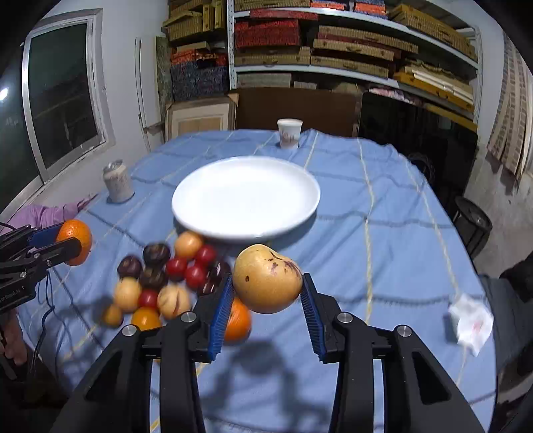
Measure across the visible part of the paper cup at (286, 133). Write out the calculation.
True size ~ 6.2 cm
Opposite edges: (278, 133), (300, 133)
Size in the image = 300 - 278 = 22 px
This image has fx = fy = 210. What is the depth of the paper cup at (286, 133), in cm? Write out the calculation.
Depth = focal length * true size / size in the image = 210 * 6.2 / 22 = 59.2 cm
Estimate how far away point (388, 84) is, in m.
0.940
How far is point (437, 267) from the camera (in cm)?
23.2
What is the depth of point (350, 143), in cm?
62.9
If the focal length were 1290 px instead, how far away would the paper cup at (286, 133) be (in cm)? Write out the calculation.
Depth = focal length * true size / size in the image = 1290 * 6.2 / 22 = 363.5 cm
